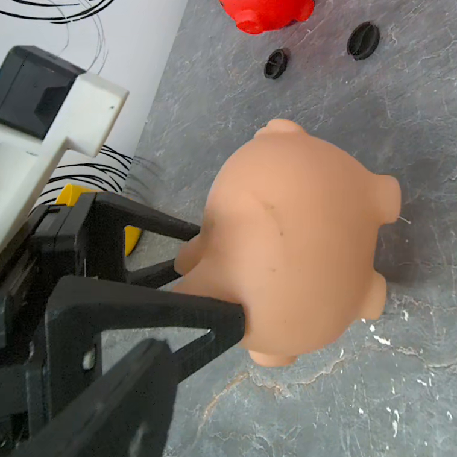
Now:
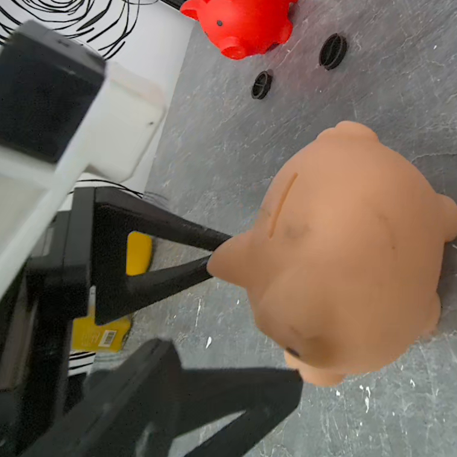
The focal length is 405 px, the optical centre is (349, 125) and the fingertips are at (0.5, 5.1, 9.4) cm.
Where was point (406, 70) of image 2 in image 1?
[451, 75]
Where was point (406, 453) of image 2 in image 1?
out of view
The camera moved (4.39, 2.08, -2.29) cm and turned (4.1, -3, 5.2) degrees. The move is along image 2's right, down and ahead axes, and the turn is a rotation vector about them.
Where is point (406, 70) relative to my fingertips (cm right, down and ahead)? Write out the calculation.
Match in image 1: (451, 75)
Lens distortion: small
Corrected for the turn = (451, 75) rotated by (-4.1, 3, -5.2) degrees = (469, 94)
Shift in x = 469 - 406 = 63 px
Pixels from centre = 469 - 349 = 120 px
Depth = (focal length · move right - pixels from centre · move ahead) / shift = (405 · 4.39 - 120 · (-2.29)) / 63 = (1777.95 - (-274.8)) / 63 = 2052.75 / 63 = 32.6 cm
Right of the camera ≈ 4.6 cm
Down from the camera ≈ -4.2 cm
Offset = (right, down, depth) - fingertips = (4.6, -4.2, 32.6) - (0.5, 5.1, 9.4) = (4.1, -9.3, 23.2) cm
Between the fingers? no
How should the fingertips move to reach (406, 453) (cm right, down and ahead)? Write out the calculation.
Match in image 1: out of view, so can't triangulate
Depth by eye ≈ 21.9 cm
Right of the camera ≈ 3.1 cm
Down from the camera ≈ 16.5 cm
Offset = (right, down, depth) - fingertips = (3.1, 16.5, 21.9) - (0.5, 5.1, 9.4) = (2.6, 11.4, 12.5) cm
Between the fingers? no
